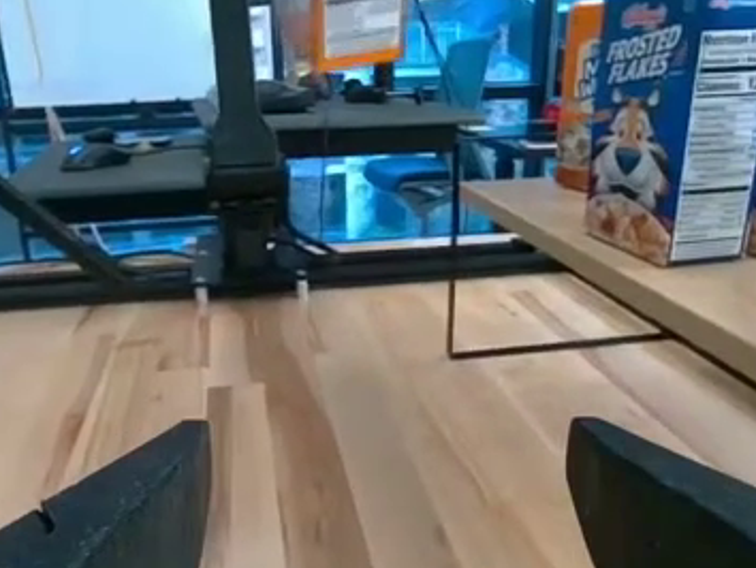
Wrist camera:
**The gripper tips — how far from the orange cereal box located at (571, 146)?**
43.7cm

